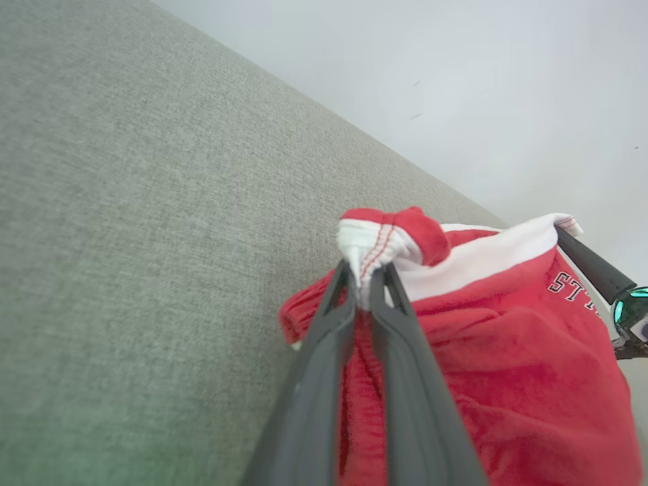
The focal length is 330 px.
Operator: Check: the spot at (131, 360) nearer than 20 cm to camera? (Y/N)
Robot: Y
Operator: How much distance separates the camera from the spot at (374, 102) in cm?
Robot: 43.2 cm
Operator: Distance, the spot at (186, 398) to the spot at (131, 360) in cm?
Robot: 1.6 cm
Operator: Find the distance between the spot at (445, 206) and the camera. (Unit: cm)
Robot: 29.8 cm
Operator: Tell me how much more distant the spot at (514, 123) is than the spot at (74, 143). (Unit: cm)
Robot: 35.8 cm
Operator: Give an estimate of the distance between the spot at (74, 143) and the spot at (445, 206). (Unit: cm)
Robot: 27.0 cm
